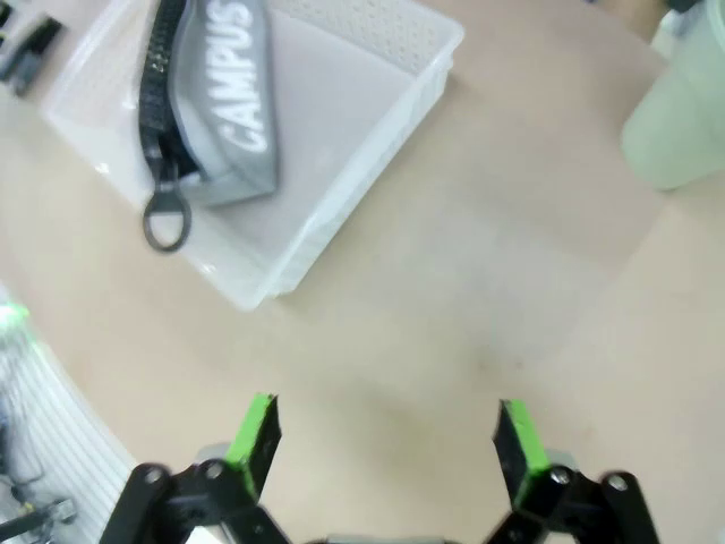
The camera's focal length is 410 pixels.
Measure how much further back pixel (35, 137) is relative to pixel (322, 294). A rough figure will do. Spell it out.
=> Sixteen centimetres
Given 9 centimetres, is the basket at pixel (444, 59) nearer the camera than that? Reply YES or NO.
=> NO
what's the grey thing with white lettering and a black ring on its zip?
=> it's a zip pouch, like a pencil case.
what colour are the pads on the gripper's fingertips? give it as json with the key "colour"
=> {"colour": "green"}
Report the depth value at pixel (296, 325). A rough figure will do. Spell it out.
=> Thirty-one centimetres
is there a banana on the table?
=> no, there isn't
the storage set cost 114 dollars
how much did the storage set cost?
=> it cost 114 dollars.
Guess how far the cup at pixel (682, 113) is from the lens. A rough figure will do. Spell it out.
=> Sixteen centimetres
